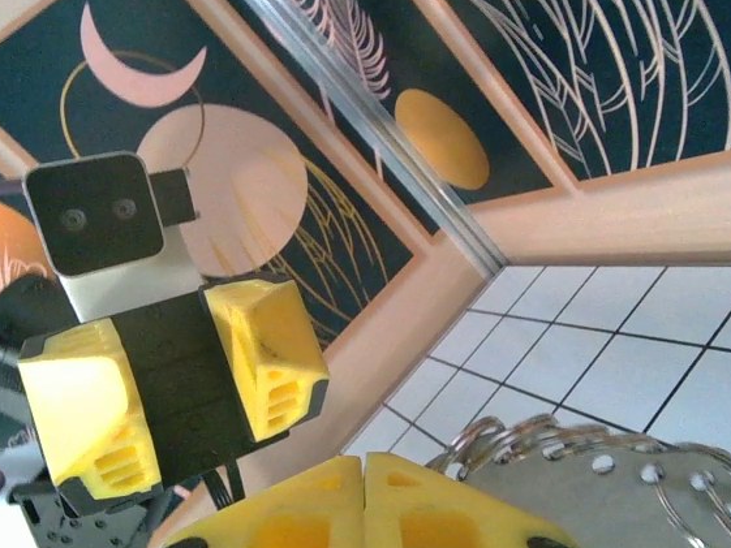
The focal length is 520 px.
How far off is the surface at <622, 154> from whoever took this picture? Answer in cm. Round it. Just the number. 53
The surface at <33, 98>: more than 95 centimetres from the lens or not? No
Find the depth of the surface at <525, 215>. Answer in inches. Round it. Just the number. 29
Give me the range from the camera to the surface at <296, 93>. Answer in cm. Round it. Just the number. 79
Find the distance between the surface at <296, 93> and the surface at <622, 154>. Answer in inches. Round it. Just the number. 19
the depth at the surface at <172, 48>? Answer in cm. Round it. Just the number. 73
